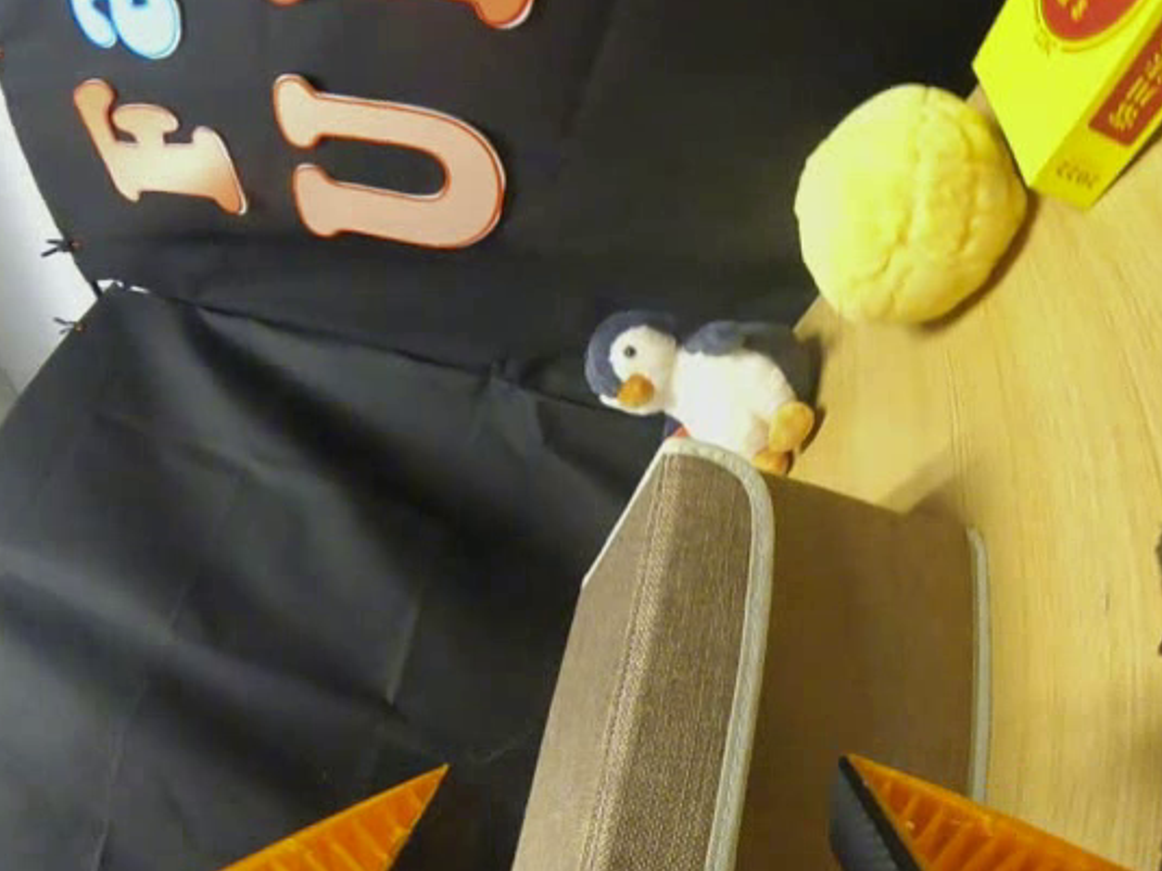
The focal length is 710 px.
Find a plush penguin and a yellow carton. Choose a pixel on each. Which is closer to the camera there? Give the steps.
Plush penguin: pixel (730, 374), depth ≈ 60.6 cm
Yellow carton: pixel (1058, 66), depth ≈ 27.6 cm
Depths: 27.6 < 60.6
Closer: yellow carton
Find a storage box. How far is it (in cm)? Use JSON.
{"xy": [789, 581], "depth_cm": 29.0}
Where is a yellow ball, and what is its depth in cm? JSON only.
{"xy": [904, 196], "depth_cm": 35.6}
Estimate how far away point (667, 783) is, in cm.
22.1
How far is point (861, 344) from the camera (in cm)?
57.5
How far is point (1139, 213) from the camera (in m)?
0.275
